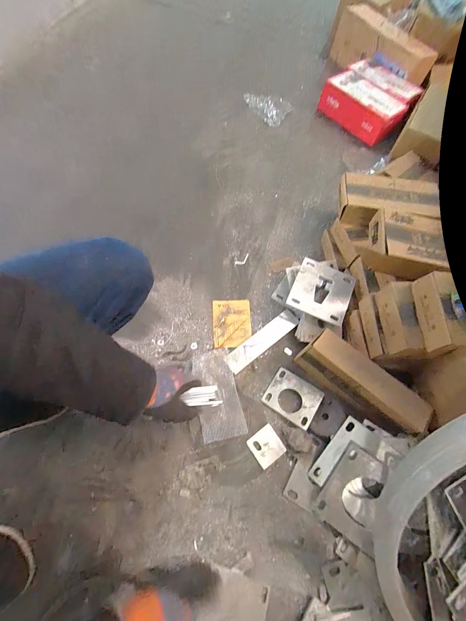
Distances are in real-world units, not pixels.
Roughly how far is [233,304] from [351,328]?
314 mm

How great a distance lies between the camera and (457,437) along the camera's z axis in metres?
0.35

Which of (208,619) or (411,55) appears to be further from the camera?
(411,55)

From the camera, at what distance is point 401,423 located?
53.0 cm

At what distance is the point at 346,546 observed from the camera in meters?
0.54

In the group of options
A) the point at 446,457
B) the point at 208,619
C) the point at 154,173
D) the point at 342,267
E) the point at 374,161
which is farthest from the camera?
the point at 154,173

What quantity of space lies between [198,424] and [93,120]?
1205 millimetres

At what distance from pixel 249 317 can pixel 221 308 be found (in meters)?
0.08

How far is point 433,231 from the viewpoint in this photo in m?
0.61

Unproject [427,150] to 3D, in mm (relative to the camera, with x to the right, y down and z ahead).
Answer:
(655, -541, 904)

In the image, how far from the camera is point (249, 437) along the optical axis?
2.028 ft

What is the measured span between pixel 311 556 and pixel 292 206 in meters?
0.92

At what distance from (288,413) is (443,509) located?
12.70 inches

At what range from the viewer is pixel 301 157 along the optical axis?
987mm

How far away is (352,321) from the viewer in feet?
2.22

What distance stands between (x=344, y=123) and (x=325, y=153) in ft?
0.47

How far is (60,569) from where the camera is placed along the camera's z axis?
0.50 meters

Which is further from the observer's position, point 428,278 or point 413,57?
point 413,57

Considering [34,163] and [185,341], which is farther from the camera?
[34,163]

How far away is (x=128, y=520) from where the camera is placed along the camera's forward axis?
541 mm

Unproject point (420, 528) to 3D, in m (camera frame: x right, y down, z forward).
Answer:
(0.363, 0.422, 0.518)

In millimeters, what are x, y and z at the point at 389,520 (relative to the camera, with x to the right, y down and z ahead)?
(233, 312, 398)

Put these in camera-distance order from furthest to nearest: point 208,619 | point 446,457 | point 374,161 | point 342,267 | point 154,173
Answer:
point 154,173 > point 374,161 > point 342,267 > point 208,619 > point 446,457
